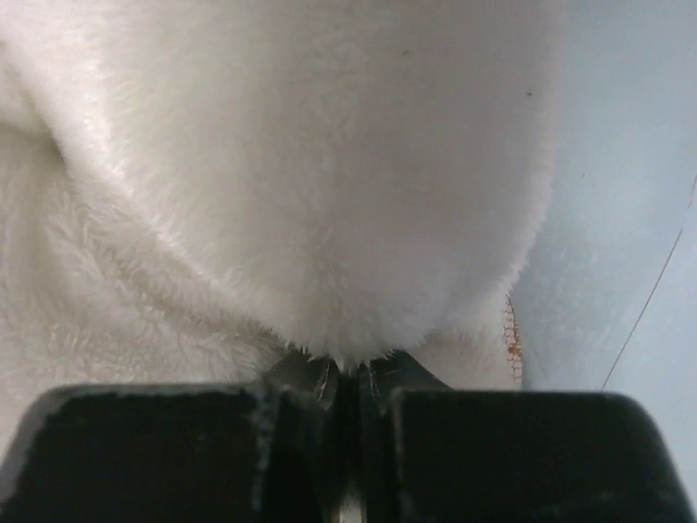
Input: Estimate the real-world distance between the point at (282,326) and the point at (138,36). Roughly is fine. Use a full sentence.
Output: The segment joining the point at (282,326) and the point at (138,36) has a length of 84mm.
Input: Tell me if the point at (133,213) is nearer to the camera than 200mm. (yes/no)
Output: yes
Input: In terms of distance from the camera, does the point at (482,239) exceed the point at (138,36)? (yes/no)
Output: yes
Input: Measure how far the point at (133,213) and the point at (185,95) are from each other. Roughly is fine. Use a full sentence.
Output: The Euclidean distance from the point at (133,213) to the point at (185,95) measures 35mm.
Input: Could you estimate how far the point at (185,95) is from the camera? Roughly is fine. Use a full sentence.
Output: The camera is separated from the point at (185,95) by 112mm.
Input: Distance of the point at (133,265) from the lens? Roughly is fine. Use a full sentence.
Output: The z-distance from the camera to the point at (133,265) is 123mm.
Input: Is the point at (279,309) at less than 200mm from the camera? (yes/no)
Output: yes
